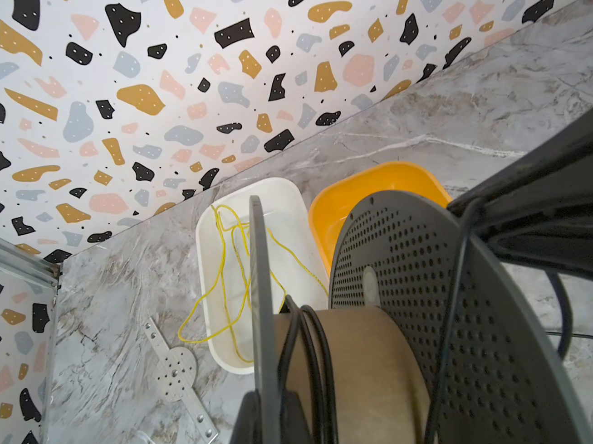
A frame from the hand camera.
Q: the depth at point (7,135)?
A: 0.402 m
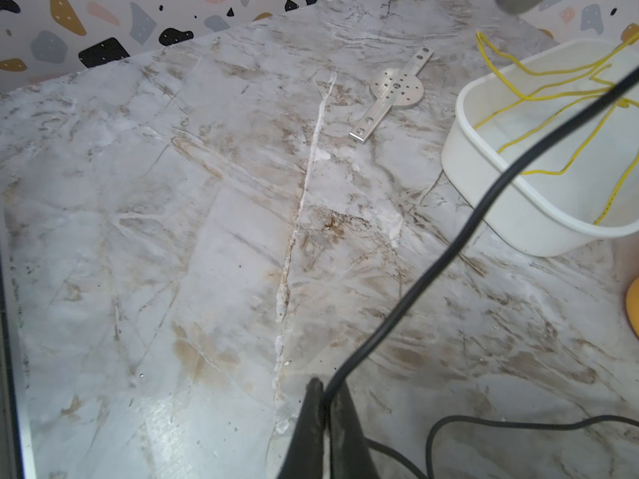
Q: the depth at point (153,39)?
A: 0.405 m
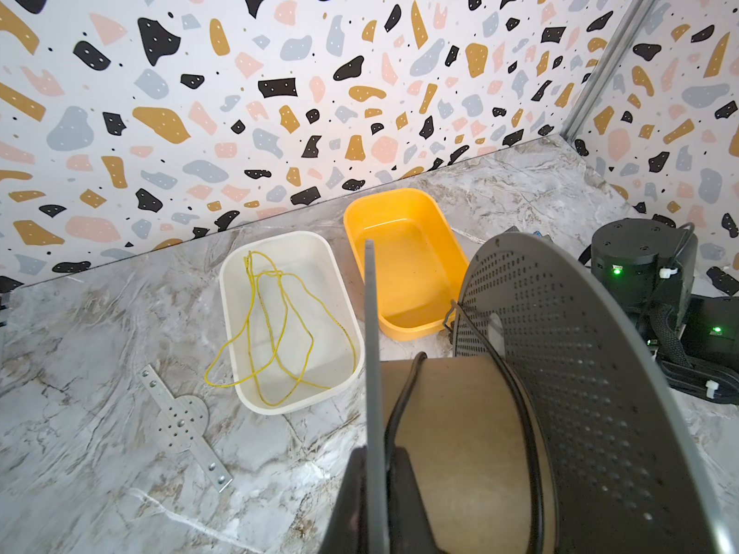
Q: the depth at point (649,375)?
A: 0.065 m
